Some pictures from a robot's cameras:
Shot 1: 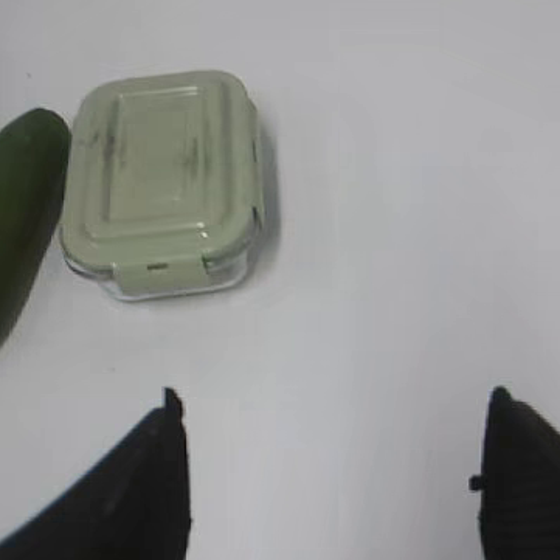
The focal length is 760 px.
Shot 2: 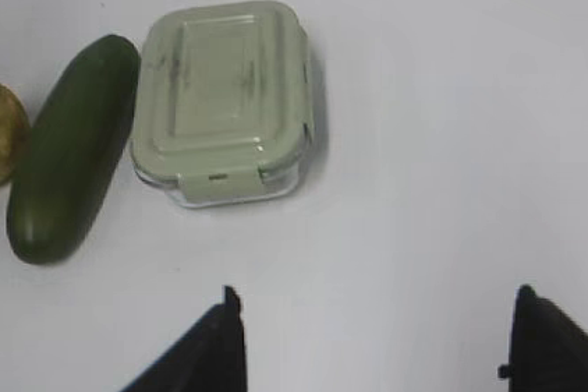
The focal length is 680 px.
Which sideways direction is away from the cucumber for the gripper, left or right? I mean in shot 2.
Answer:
right
